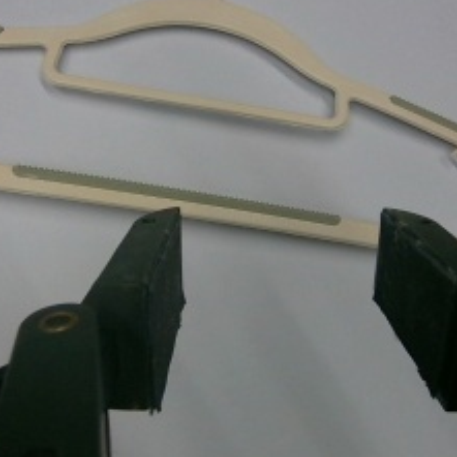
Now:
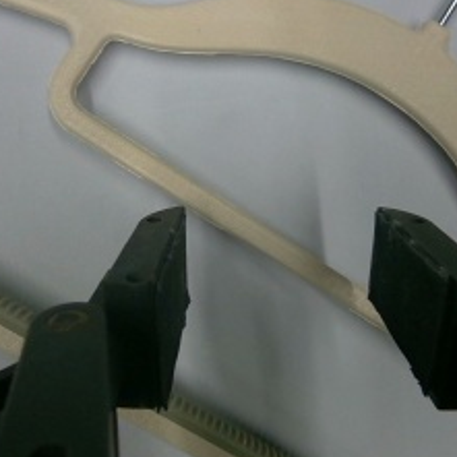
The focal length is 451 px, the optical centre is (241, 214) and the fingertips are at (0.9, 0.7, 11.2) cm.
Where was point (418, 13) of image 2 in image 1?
out of view
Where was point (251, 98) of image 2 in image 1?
[143, 47]
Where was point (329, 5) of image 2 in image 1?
out of view
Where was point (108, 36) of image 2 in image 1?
[63, 41]
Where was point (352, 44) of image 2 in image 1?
[179, 10]
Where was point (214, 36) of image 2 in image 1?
[112, 26]
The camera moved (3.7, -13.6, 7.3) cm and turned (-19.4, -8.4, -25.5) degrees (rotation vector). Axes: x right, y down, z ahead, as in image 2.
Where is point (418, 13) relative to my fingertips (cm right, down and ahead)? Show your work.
Same point in image 1: out of view, so can't triangulate
Estimated depth ≈ 12.2 cm
Right of the camera = (x - centre x) * depth / focal length = (418 - 241) * 12.2 / 451 = 4.8 cm
Down from the camera = (y - centre y) * depth / focal length = (13 - 214) * 12.2 / 451 = -5.4 cm
From the fingertips = (right, down, depth) - fingertips = (4.8, -5.4, 12.2) - (0.9, 0.7, 11.2) = (3.9, -6.1, 1.0) cm
Between the fingers? no
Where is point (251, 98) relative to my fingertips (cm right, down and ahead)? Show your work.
Same point in image 1: (143, 47)
Lens distortion: small
With the camera's turn undone = (143, 47) rotated by (19.4, 8.4, 25.5) degrees = (332, -171)
Parallax in y = -171 - 98 = -269 px
Pixels from centre = -171 - 214 = -385 px
Depth = (focal length * move down - pixels from centre * move ahead) / parallax = (451 * (-13.6) - (-385) * 7.3) / (-269) = (-6133.6 - (-2810.5)) / (-269) = -3323.1 / (-269) = 12.4 cm
Right of the camera = (x - centre x) * depth / focal length = (251 - 241) * 12.4 / 451 = 0.3 cm
Down from the camera = (y - centre y) * depth / focal length = (98 - 214) * 12.4 / 451 = -3.2 cm
From the fingertips = (right, down, depth) - fingertips = (0.3, -3.2, 12.4) - (0.9, 0.7, 11.2) = (-0.6, -3.9, 1.2) cm
Between the fingers? no
